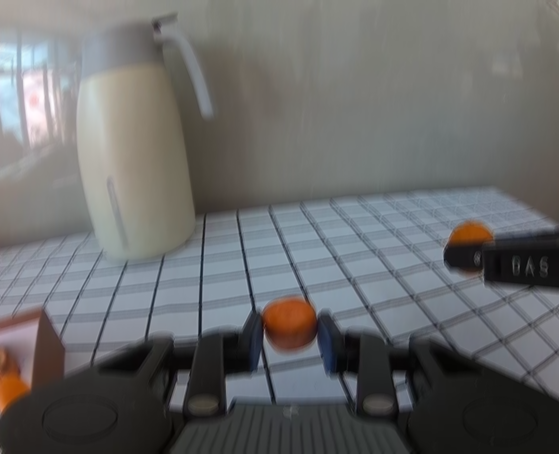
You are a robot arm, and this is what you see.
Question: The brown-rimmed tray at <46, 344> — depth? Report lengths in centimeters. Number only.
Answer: 15.7

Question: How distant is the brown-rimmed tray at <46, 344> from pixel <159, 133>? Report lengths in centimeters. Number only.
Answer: 22.7

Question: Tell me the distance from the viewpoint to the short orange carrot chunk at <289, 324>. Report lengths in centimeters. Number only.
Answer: 12.9

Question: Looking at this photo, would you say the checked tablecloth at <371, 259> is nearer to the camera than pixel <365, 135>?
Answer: Yes

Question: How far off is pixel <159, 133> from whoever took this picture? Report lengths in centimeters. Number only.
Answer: 28.6

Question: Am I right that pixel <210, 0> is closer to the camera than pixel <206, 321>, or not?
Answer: No

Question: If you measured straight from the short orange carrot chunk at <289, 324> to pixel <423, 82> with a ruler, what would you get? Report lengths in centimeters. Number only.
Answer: 47.6

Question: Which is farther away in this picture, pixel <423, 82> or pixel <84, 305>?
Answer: pixel <423, 82>

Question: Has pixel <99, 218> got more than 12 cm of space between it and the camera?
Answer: Yes

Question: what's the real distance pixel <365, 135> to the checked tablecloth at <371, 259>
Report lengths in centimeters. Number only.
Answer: 23.1

